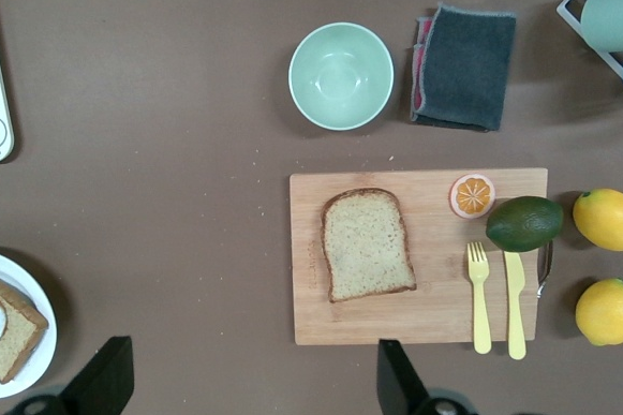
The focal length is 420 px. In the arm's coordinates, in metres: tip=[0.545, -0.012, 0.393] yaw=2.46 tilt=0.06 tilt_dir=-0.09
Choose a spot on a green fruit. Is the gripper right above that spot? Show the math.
Green fruit: pixel (523, 223)
Where the gripper would land: (289, 199)
Offset right in the picture ≈ 0.272 m
Offset up in the picture ≈ -0.021 m
Picture right, in the arm's axes = (cos(yaw), sin(yaw)) = (cos(2.46), sin(2.46)) = (-0.777, 0.630)
Picture up, in the arm's axes = (-sin(yaw), cos(yaw)) = (-0.630, -0.777)
Move = offset right × picture right + offset up × picture up = 0.272 × (-0.777, 0.630) + (-0.021) × (-0.630, -0.777) = (-0.198, 0.188) m
Target = tip + move = (0.545, -0.012) + (-0.198, 0.188) = (0.347, 0.176) m
Distance to move = √((-0.198)² + 0.188²) = 0.273 m
Lined up (within 0.02 m)? 0.273 ≥ 0.02, so no
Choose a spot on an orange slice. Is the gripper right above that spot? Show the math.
Orange slice: pixel (473, 195)
Where the gripper would land: (289, 199)
Offset right in the picture ≈ 0.234 m
Offset up in the picture ≈ 0.005 m
Picture right, in the arm's axes = (cos(yaw), sin(yaw)) = (cos(2.46), sin(2.46)) = (-0.777, 0.630)
Picture up, in the arm's axes = (-sin(yaw), cos(yaw)) = (-0.630, -0.777)
Move = offset right × picture right + offset up × picture up = 0.234 × (-0.777, 0.630) + 0.005 × (-0.630, -0.777) = (-0.185, 0.144) m
Target = tip + move = (0.545, -0.012) + (-0.185, 0.144) = (0.360, 0.132) m
Distance to move = √((-0.185)² + 0.144²) = 0.234 m
Lined up (within 0.02 m)? 0.234 ≥ 0.02, so no
